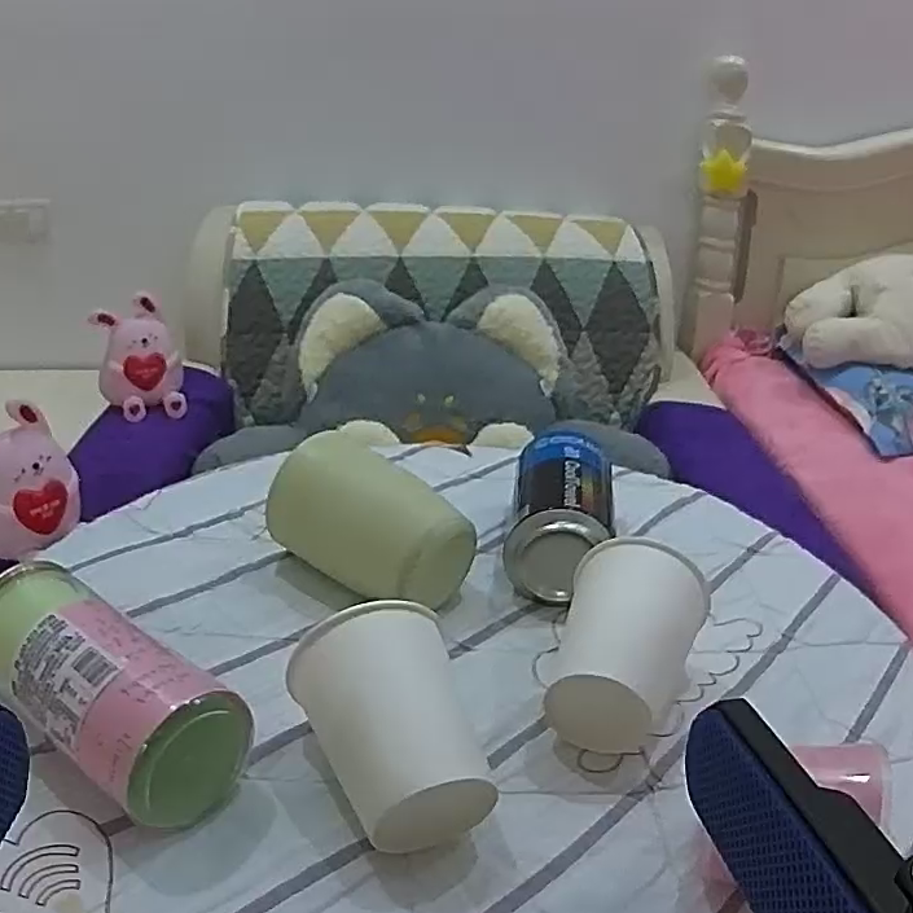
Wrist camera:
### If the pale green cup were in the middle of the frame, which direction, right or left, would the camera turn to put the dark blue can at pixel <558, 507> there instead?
right

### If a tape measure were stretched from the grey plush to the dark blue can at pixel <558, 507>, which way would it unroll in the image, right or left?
right

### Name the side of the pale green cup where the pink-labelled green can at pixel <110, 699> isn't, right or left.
right

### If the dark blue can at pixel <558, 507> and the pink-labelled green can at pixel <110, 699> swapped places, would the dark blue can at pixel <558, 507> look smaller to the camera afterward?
no

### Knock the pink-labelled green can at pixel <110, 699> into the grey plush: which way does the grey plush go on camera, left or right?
right

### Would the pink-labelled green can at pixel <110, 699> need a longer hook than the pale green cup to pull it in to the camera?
no

